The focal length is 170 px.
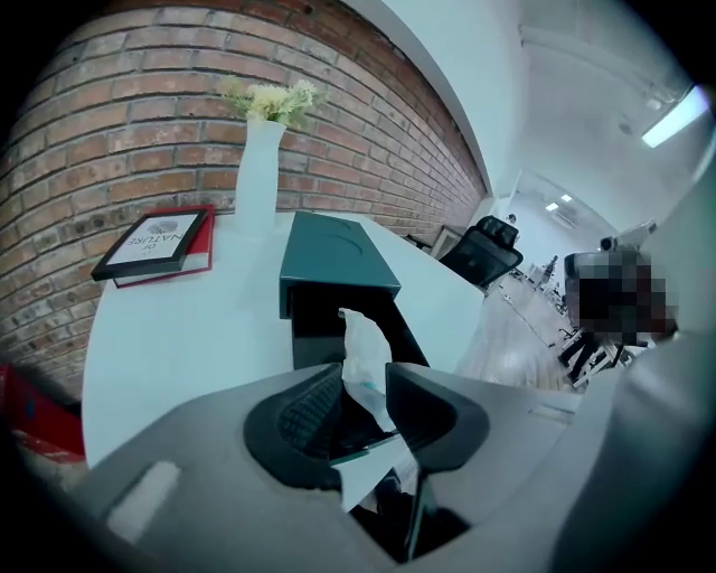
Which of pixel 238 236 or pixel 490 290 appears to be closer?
pixel 238 236

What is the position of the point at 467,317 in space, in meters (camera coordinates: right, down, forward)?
(0.243, 0.077, 0.343)

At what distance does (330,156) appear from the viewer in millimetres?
482

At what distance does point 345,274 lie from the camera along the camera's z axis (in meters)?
0.199

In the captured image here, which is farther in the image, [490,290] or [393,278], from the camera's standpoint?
[490,290]

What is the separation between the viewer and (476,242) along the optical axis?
1.172 metres

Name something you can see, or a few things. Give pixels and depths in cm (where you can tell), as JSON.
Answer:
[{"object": "red-edged book", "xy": [199, 242]}, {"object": "box", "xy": [337, 252], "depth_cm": 23.8}]

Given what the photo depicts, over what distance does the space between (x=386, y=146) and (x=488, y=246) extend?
3.431 feet

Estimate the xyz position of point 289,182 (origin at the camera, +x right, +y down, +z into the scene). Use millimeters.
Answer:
(-221, -313, 456)

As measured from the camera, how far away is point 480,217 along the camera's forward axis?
7.690 ft

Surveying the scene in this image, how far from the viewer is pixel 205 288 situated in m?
0.192

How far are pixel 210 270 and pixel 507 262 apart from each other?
4.903 feet

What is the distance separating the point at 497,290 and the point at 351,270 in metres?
3.825

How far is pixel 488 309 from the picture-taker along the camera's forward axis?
212.5 cm

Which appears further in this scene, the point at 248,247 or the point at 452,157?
the point at 452,157

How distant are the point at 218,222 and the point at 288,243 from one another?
0.301 metres

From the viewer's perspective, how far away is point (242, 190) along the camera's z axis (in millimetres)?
274

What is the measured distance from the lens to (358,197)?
0.681 meters
